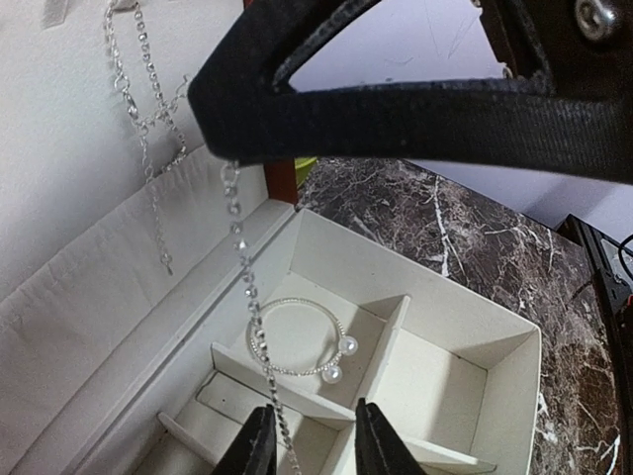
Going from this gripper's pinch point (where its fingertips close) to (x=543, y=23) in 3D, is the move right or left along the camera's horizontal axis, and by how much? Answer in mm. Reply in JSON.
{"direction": "right", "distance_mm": 32}

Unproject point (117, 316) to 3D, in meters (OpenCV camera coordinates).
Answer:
(-0.076, 0.031, 0.118)

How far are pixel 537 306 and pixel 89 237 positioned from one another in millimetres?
340

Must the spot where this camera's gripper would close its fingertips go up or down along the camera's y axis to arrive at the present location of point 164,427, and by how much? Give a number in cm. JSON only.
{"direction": "down", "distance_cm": 3.3}

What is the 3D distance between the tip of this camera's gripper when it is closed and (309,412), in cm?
7.6

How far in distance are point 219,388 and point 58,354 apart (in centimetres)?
9.4

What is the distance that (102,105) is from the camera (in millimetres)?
92

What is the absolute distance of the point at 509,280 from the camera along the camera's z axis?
0.928 feet

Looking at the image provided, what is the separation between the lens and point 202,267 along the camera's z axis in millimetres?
157

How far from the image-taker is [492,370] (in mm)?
201

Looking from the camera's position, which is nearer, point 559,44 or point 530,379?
point 559,44

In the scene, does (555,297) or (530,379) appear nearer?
(530,379)

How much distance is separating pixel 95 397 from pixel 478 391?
222 millimetres

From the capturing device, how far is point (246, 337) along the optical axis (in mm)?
196

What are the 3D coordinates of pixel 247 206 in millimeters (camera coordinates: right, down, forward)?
(-33, -18, 186)

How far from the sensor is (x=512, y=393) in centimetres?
15.9

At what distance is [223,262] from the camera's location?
162 mm

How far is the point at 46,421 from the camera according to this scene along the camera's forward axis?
89 millimetres

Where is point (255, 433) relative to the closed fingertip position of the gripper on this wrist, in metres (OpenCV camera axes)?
(-0.015, -0.006, -0.018)

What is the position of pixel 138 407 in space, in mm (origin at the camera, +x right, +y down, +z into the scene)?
(-65, 65, 109)

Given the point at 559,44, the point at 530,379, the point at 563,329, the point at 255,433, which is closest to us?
the point at 559,44

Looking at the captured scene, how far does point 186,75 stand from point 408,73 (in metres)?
0.360

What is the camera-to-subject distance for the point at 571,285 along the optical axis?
0.297m

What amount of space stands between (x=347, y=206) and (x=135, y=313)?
0.221 meters

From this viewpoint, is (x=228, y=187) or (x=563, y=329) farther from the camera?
(x=563, y=329)

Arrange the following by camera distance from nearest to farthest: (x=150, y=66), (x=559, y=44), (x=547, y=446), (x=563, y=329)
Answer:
(x=559, y=44)
(x=150, y=66)
(x=547, y=446)
(x=563, y=329)

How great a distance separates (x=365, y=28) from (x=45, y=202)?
0.423 meters
